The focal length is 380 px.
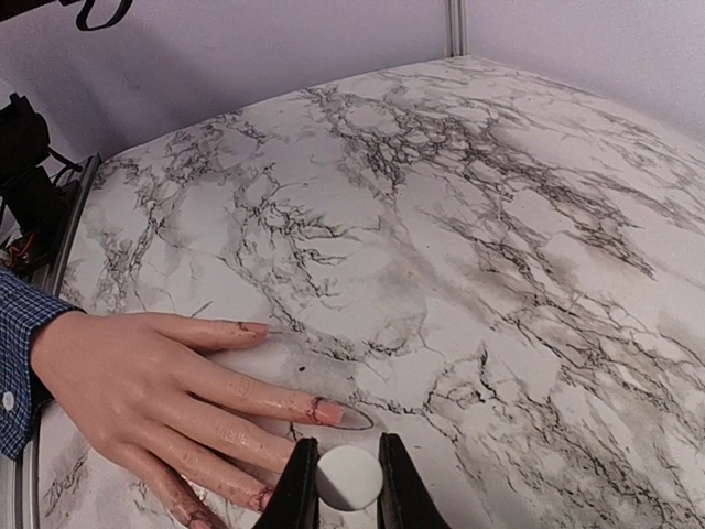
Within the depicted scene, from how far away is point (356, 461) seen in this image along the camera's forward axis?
78mm

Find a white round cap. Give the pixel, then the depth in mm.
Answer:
(349, 476), 74 mm

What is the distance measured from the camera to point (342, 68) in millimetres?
646

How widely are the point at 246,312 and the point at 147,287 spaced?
0.090m

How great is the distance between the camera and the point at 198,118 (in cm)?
58.6

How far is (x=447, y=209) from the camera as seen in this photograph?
267mm

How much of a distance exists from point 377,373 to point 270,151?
28.9 centimetres

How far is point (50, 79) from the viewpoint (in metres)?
0.435

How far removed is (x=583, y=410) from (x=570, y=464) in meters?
0.028

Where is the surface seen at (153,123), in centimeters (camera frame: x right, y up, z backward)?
(-32.0, 23.1, -55.8)

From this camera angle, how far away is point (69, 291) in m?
0.259

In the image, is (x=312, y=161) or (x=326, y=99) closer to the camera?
(x=312, y=161)

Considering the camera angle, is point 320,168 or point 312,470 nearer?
point 312,470

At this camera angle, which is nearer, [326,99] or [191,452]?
[191,452]

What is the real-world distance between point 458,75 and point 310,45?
263mm

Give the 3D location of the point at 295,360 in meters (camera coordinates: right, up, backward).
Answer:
(-0.024, -0.051, -0.187)

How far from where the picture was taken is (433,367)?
174 millimetres

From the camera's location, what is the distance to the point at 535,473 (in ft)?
0.410
